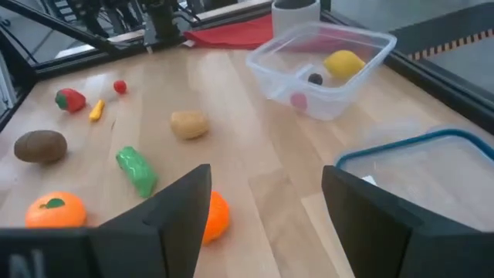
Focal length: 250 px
Suppose you drive the end effector forward by 32cm. Would you still come up short of the lid at (433,168)? Return a boolean.
Answer: false
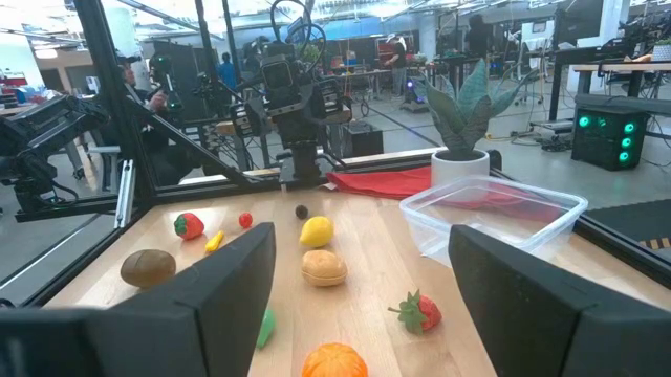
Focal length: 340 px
Suppose you drive the end effector forward by 10cm. Would you still come up short of the yellow lemon at (318,226)? Return a boolean.
Answer: true
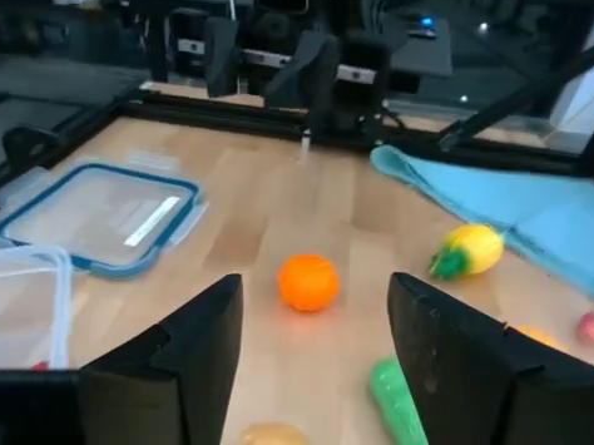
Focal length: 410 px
Suppose you drive the end effector forward by 9cm. Would you still come up short of the orange fruit at (307,276)? Return a boolean.
Answer: true
